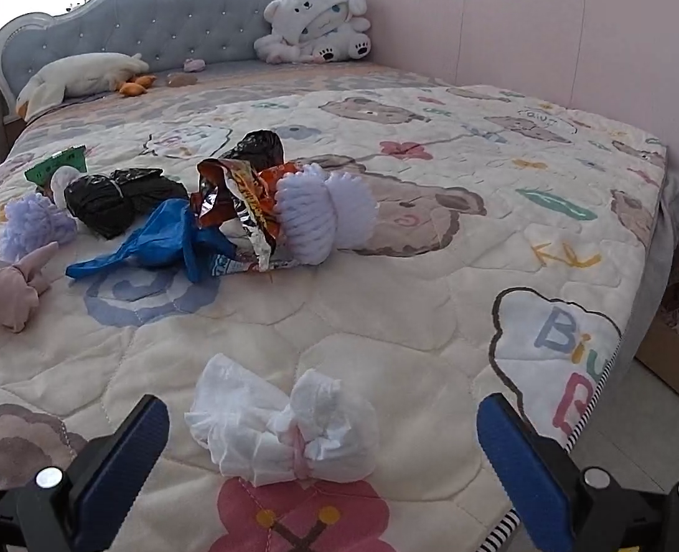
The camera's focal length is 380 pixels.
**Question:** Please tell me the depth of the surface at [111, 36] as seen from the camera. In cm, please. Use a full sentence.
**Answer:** Relative to the camera, the surface at [111, 36] sits at a depth of 142.5 cm.

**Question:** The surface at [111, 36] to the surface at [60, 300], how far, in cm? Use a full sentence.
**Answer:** The distance of the surface at [111, 36] from the surface at [60, 300] is about 200.1 cm.

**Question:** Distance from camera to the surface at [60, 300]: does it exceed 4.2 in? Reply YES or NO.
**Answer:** YES

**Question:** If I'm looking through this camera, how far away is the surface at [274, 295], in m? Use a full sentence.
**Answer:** From the lens, the surface at [274, 295] is about 0.243 m away.

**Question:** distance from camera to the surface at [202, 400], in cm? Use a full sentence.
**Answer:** The surface at [202, 400] sits 16.1 cm from the camera.

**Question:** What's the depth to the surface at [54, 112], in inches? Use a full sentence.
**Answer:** The z-distance from the camera to the surface at [54, 112] is 41.5 in.

